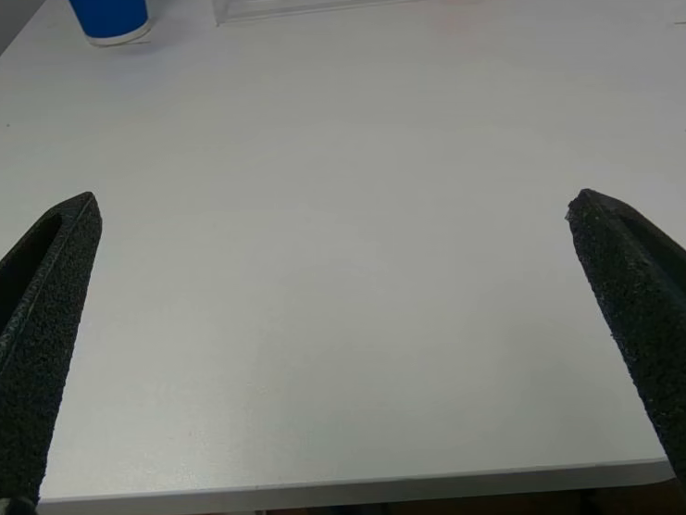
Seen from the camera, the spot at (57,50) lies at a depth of 0.509 m.
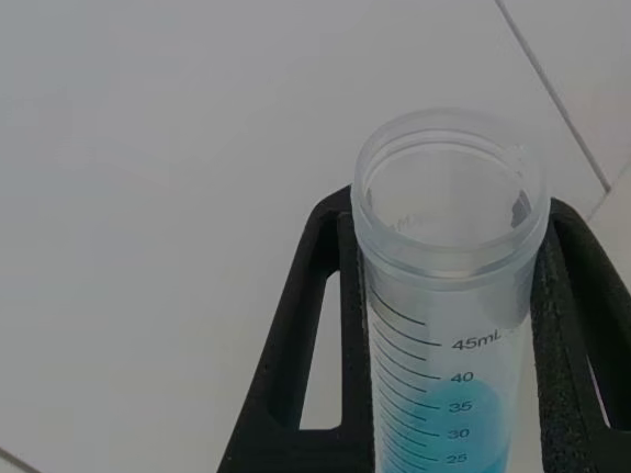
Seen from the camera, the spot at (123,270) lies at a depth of 0.386 m.
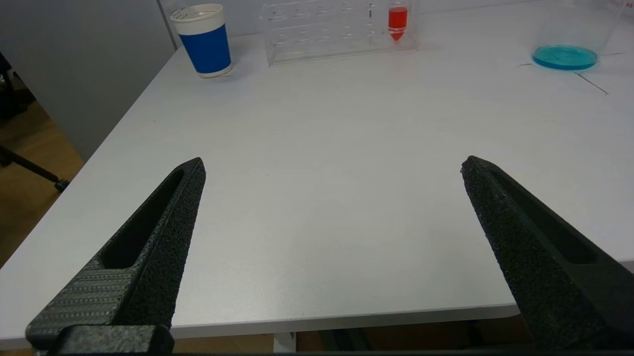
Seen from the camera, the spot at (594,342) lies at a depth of 0.064 m.
